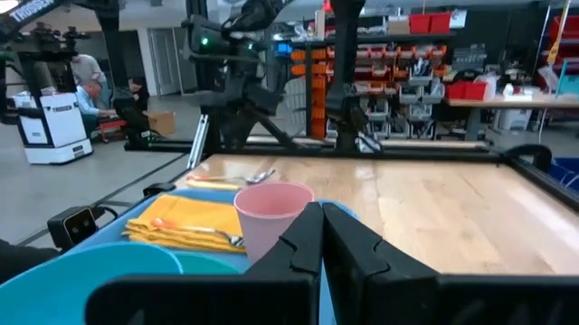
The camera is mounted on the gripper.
(1) How far away does point (460,117) sit from the point where this was shot?
Solution: 263 centimeters
(2) How far away does point (359,37) sit from the point where this was shot?
Solution: 236 centimeters
(3) How far away does point (451,125) sit from the point where this was shot?
Solution: 273 centimeters
(4) How far away does point (521,18) sit from the point where this was shot?
Solution: 336 centimeters
(5) How far away does point (418,35) sit from the point where this was shot?
Solution: 214 centimeters
(6) How far away does point (531,96) sit from the point where this was shot?
Solution: 217 centimeters
(7) Straight-line distance, point (359,37) to point (527,45)?
Solution: 241 centimeters
